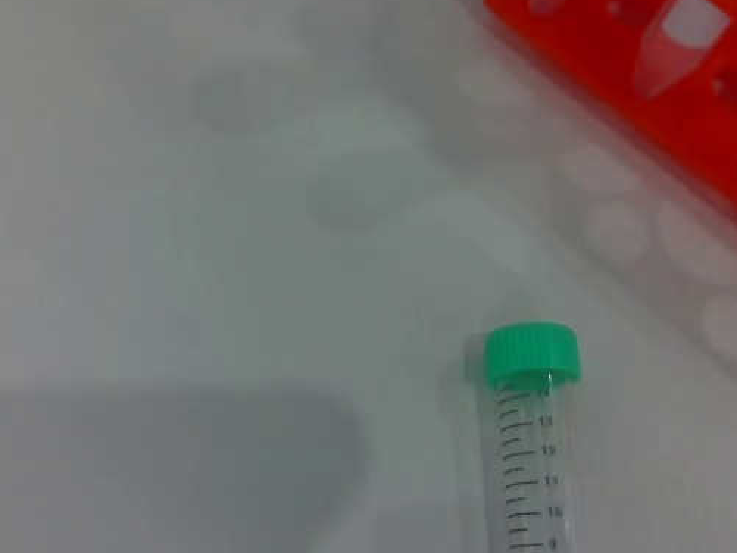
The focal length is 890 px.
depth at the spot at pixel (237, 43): 23.7 centimeters
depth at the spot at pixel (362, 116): 23.5 centimeters
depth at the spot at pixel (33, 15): 23.0 centimeters
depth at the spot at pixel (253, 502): 19.4 centimeters
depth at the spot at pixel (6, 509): 18.5 centimeters
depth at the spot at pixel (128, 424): 19.6 centimeters
